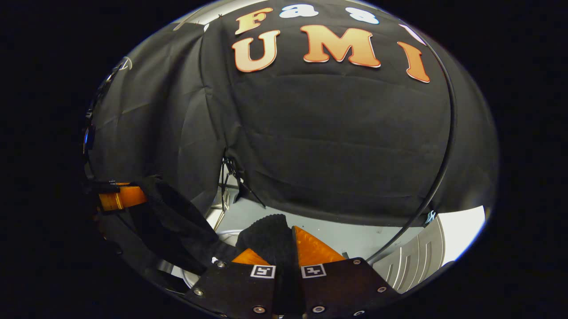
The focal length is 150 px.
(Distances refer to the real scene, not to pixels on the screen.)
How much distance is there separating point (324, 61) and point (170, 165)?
108.5 cm

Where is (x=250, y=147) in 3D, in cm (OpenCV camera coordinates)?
(-22.4, -11.1, 88.7)

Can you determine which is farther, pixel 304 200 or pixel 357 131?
pixel 304 200

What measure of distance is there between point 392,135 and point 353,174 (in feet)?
1.052

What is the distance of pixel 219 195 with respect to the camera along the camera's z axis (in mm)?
1089

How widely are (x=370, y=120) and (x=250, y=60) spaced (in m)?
0.733

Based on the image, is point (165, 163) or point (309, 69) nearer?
point (309, 69)

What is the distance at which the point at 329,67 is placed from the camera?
48.4cm

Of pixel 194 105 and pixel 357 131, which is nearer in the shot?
pixel 357 131

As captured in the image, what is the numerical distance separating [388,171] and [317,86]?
2.000ft

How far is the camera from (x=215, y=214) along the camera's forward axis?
984 millimetres

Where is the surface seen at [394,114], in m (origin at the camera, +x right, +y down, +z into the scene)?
(0.503, -0.254, 0.473)

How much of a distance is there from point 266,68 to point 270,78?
0.079 m

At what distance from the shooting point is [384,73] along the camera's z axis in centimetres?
39.0

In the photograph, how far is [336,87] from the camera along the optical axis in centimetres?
52.7

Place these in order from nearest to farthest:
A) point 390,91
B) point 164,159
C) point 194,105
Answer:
point 390,91 < point 164,159 < point 194,105

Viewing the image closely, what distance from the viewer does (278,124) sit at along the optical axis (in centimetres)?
73.3

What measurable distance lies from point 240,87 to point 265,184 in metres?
0.757

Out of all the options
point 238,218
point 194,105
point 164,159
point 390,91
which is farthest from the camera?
point 238,218

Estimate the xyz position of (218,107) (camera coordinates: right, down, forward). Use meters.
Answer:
(-0.449, -0.421, 0.803)

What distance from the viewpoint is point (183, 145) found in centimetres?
73.8

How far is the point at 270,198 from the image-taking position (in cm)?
104.8

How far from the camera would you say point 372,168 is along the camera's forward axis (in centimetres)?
64.6
